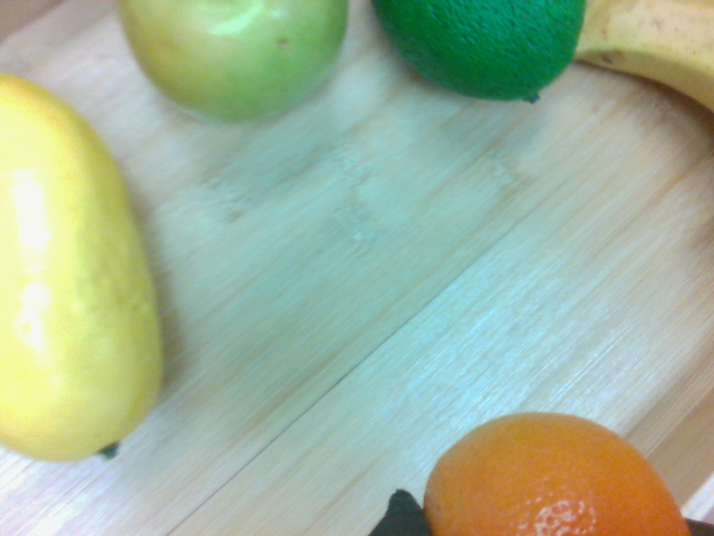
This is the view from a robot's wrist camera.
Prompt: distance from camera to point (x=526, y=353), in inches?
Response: 9.8 inches.

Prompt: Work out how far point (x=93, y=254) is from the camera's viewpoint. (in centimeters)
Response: 18.6 centimeters.

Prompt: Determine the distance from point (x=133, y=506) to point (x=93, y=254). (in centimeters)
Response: 8.9 centimeters.

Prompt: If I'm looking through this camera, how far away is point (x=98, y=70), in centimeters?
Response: 23.7 centimeters.

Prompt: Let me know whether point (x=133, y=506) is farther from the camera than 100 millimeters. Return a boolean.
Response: True

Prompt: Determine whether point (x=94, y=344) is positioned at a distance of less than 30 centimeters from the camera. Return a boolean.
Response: True

